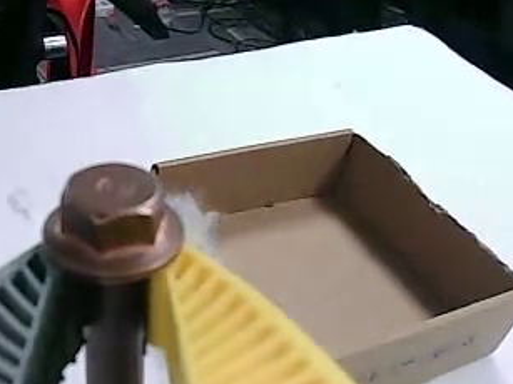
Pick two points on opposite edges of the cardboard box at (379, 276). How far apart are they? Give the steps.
Physical size: about 18.2 cm
Endpoints: (239, 150), (473, 360)
Size in pixels = sqrt((473 - 239)^2 + (360 - 150)^2) = 314 px
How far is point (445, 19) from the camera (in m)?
1.893
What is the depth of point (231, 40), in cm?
238.5
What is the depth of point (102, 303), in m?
0.117
